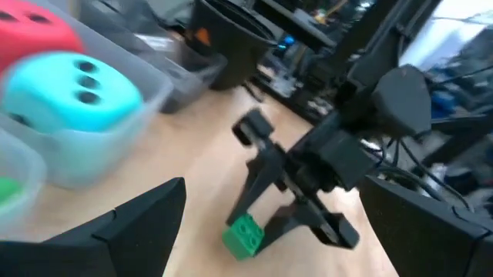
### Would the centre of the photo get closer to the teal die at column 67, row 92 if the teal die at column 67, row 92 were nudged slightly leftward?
No

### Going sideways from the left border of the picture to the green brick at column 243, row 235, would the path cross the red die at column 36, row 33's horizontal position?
Yes

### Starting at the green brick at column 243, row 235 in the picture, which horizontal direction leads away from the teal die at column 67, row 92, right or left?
Right

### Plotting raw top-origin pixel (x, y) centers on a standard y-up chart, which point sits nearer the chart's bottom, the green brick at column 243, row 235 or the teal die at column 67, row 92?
The teal die

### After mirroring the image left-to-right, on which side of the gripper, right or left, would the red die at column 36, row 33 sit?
Right

